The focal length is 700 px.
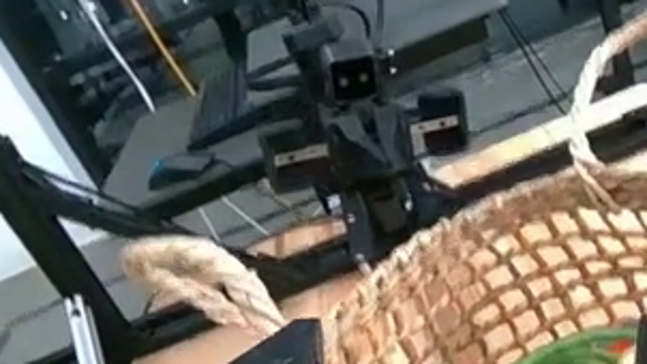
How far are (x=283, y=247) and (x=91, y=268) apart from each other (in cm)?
24.9

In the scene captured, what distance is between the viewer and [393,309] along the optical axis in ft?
1.517

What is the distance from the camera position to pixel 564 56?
337.0cm

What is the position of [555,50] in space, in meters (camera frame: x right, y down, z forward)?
(1.202, -0.681, 3.503)

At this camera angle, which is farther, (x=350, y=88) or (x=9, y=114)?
(x=9, y=114)

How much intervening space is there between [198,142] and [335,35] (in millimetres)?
700

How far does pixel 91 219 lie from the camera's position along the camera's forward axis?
81.3 cm

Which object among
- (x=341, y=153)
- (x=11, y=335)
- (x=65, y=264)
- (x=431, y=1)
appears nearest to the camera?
(x=341, y=153)

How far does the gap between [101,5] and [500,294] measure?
12.340 ft

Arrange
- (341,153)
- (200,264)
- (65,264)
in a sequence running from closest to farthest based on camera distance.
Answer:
(200,264) → (341,153) → (65,264)

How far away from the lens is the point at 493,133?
298.5 centimetres

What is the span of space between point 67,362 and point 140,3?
3.269 metres

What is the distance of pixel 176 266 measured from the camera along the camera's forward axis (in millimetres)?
291

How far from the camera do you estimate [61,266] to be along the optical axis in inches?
32.50

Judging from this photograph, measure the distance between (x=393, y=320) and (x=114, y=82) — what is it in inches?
148.37

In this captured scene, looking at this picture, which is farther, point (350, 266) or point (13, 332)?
point (13, 332)

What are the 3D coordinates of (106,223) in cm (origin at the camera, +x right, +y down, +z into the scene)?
(-23.7, 4.8, 81.5)

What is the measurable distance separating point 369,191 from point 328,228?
165 mm

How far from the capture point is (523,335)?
0.500 meters

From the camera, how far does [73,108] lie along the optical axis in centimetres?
399.5

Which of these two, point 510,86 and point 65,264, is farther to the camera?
point 510,86

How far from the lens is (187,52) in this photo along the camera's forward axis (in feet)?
12.912

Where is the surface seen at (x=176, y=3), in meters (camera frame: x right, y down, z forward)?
(-0.761, -0.948, 3.925)
